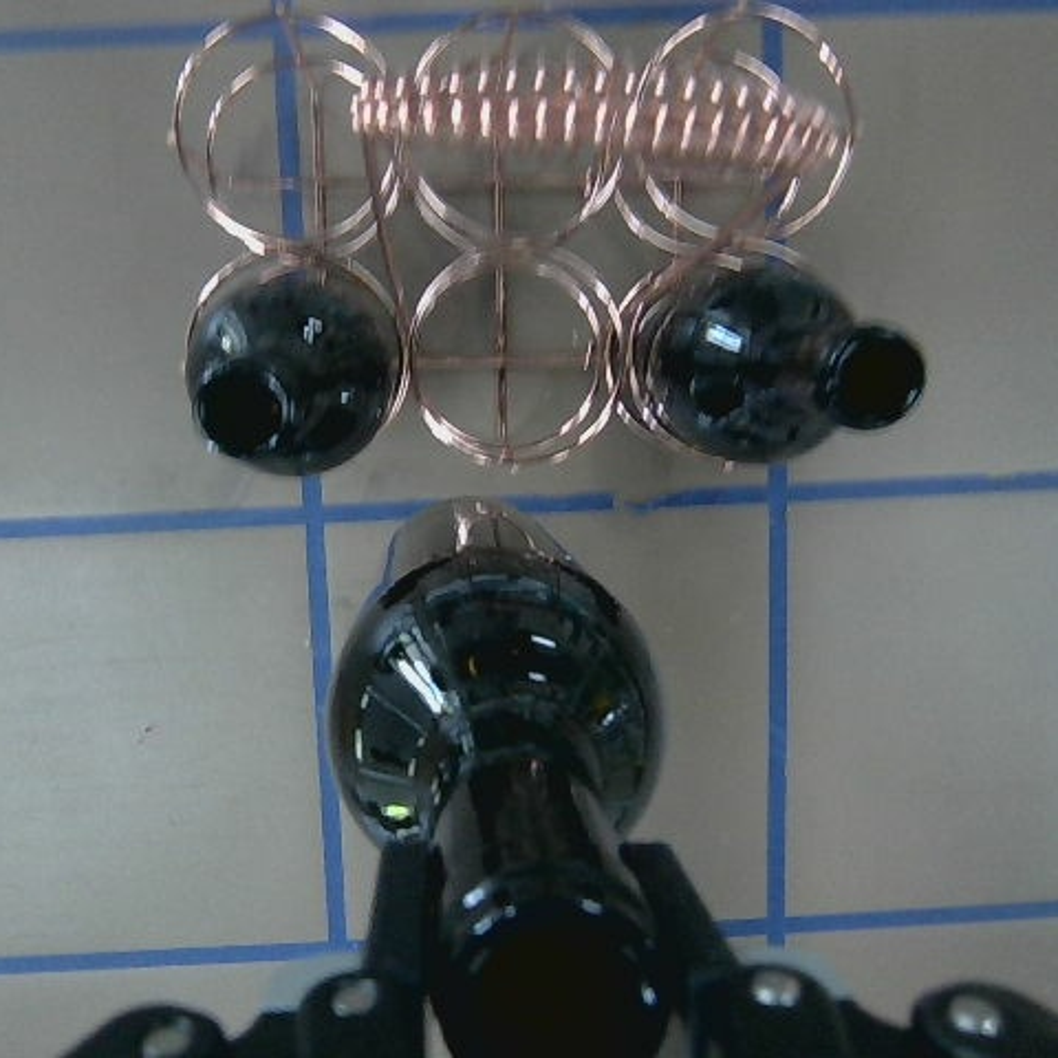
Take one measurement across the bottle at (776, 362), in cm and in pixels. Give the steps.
Actual size ≈ 6.6 cm
Endpoints: (728, 460), (817, 282)
Apparent size = sqrt((817 - 728)^2 + (460 - 282)^2) = 199 px
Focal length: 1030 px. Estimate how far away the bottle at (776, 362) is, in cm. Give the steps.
Distance from the camera = focal length * actual size / apparent size = 1030 * 6.6 / 199 = 34.2 cm
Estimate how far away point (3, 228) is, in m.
0.500
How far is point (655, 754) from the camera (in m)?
0.217
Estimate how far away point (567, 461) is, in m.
0.523
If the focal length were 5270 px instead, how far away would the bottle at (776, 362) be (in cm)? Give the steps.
Distance from the camera = focal length * actual size / apparent size = 5270 * 6.6 / 199 = 174.8 cm
